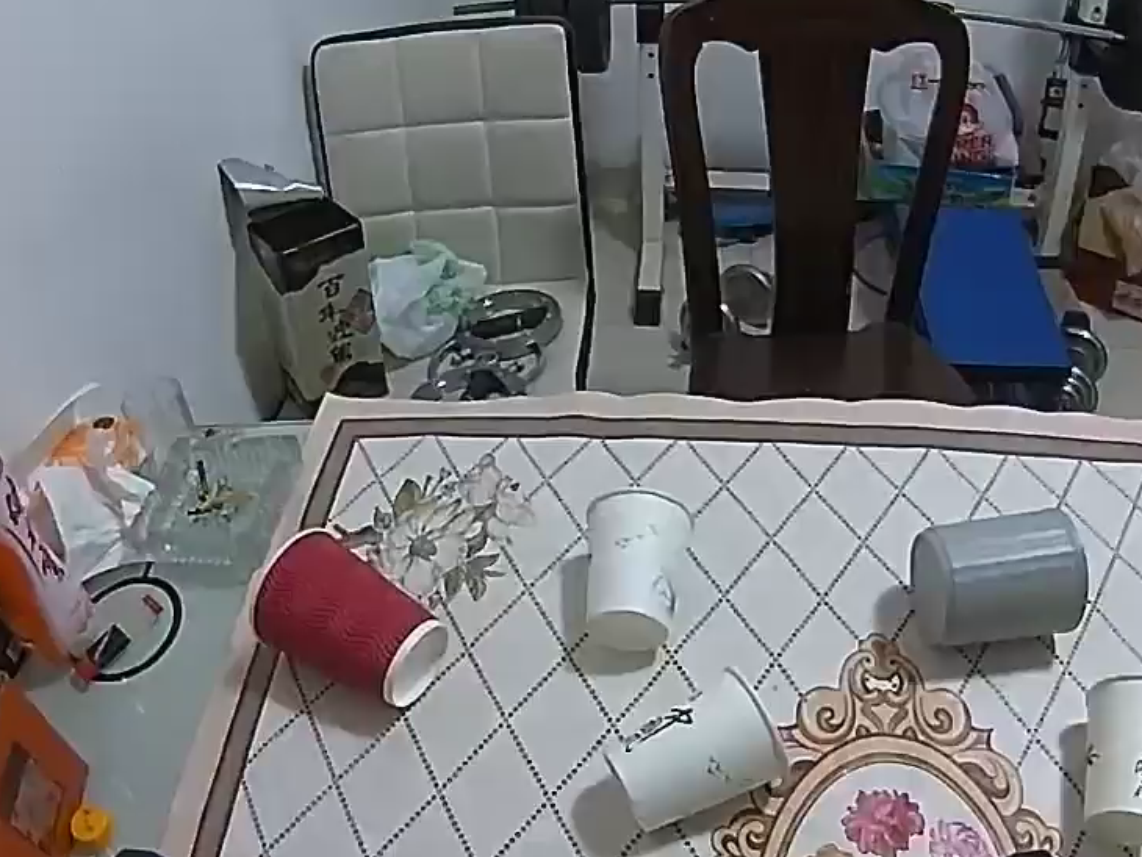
If we want the white paper cup at (698, 749) and the grey cup at (1003, 576) less likely to touch, which way should the white paper cup at (698, 749) be nudged sideways in the picture, right or left?
left

Which side border of the image, right or left, has less space between it and the red ribbed cup at (346, 613)?
left

If the robot turns its camera a little to the right, does the barbell rack at (1059, 141) move toward the middle of the view?
yes

